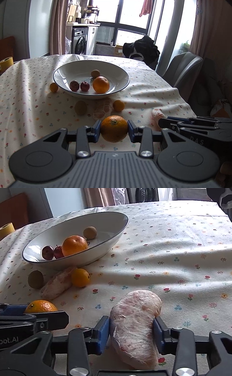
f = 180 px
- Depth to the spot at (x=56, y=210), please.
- about 109.2 cm
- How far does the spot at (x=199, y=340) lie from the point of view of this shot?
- about 8.6 cm
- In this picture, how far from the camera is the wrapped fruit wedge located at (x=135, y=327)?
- about 12.6 cm
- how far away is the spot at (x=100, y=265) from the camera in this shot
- about 28.1 cm
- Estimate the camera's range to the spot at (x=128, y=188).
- about 159.3 cm
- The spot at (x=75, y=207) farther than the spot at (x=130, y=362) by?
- about 110.8 cm
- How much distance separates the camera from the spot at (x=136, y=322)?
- about 13.0 cm
